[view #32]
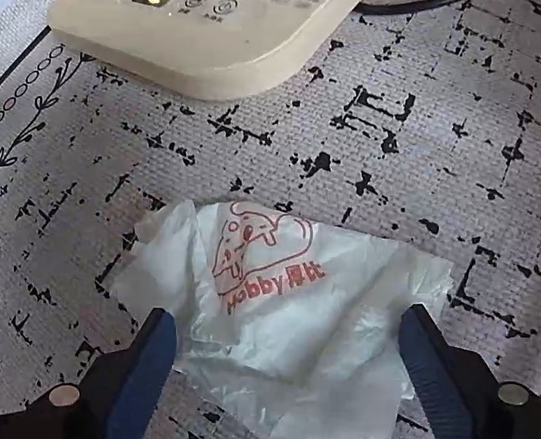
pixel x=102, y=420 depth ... 70 millimeters
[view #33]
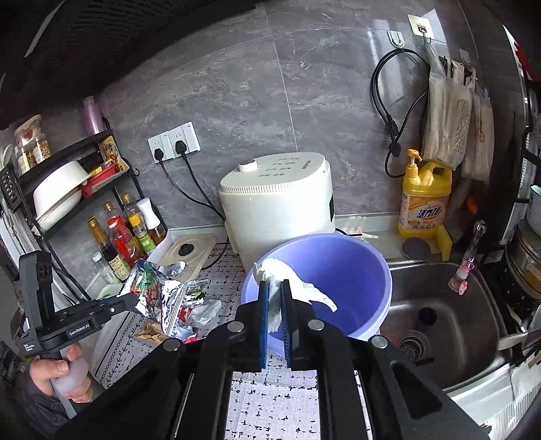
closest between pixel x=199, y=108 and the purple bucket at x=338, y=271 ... the purple bucket at x=338, y=271
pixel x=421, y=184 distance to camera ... 382 millimeters
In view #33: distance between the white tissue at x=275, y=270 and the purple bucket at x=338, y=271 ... 228 millimeters
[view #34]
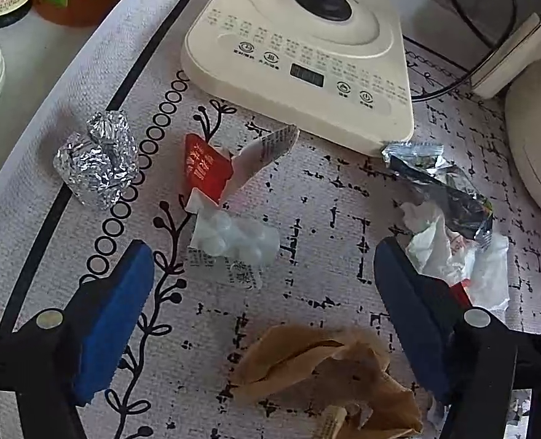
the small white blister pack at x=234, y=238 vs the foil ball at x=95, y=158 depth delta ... 24 millimeters
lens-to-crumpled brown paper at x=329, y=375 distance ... 185 millimeters
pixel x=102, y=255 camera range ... 173 millimeters
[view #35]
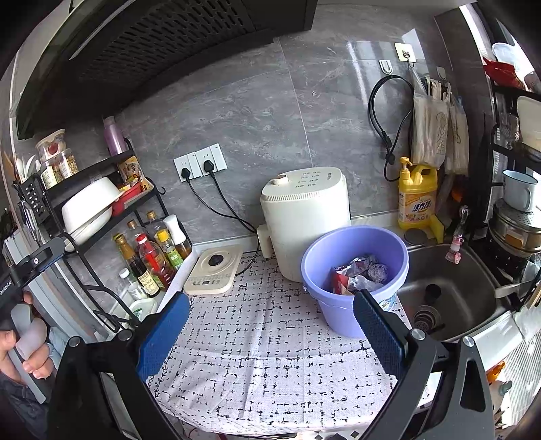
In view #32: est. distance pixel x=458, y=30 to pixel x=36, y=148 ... 213 millimeters
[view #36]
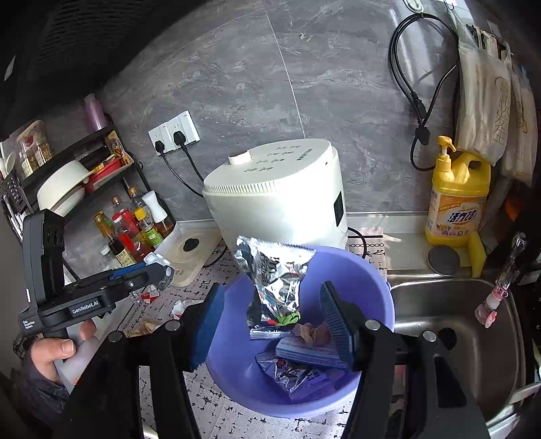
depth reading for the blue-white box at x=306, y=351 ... 242 millimeters
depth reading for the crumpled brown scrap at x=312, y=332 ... 248 millimeters
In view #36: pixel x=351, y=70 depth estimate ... 273 millimeters
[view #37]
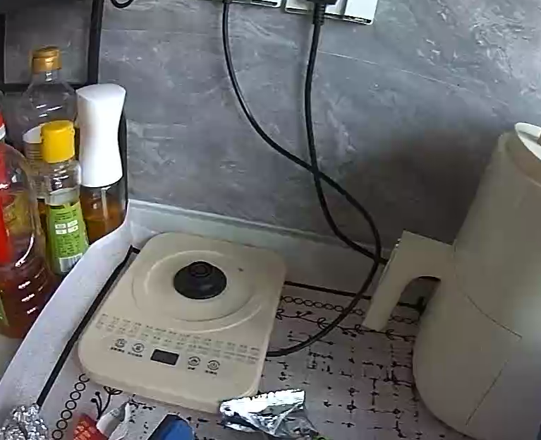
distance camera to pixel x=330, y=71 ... 421 millimeters
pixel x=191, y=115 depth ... 470 millimeters
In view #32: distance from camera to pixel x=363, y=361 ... 111 millimeters
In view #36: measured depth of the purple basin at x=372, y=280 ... 183 millimeters
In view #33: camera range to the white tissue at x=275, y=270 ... 133 millimeters
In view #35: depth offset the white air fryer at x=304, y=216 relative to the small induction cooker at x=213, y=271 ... -226 millimeters
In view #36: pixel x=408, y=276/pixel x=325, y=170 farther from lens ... pixel x=408, y=276
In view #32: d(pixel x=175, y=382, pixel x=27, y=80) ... 201 millimeters
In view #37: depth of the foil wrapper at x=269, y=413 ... 332 millimeters
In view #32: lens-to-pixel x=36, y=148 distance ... 189 millimeters
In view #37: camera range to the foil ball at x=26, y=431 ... 264 millimeters
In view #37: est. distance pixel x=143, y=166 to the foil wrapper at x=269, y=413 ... 324 millimeters
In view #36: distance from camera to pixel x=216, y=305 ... 100 millimeters
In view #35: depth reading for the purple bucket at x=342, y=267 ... 423 millimeters
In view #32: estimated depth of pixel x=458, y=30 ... 170 millimeters
